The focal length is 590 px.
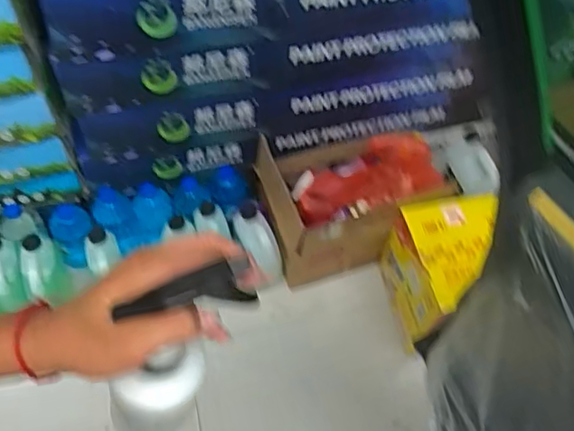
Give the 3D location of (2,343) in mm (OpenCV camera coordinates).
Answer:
(-192, 87, 393)

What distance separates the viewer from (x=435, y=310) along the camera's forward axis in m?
1.315

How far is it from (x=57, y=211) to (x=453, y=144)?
1.075 meters

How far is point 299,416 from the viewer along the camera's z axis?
1.402m

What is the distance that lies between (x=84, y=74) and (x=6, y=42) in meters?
0.159

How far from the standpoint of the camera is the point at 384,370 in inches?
56.87

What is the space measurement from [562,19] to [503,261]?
1.052 metres

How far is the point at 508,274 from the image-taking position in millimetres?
640

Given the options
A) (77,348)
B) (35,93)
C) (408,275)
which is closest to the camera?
(77,348)

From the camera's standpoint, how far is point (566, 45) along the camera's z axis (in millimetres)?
1509

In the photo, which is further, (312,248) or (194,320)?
(312,248)

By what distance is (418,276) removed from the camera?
1.332 m

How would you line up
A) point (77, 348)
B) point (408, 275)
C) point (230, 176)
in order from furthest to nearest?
point (230, 176) > point (408, 275) > point (77, 348)

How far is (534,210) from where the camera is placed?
580 mm

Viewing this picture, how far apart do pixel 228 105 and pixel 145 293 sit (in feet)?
3.334

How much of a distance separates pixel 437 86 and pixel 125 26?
2.534ft

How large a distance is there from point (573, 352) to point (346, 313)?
0.910 m

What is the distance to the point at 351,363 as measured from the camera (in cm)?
145.0

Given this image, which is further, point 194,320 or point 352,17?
point 352,17

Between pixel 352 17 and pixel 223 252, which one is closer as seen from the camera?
pixel 223 252

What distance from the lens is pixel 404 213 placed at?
1.383m

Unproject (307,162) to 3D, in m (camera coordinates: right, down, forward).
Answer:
(0.054, -0.138, 1.522)

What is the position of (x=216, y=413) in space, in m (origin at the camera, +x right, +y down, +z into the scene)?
(-0.167, 0.468, 1.387)
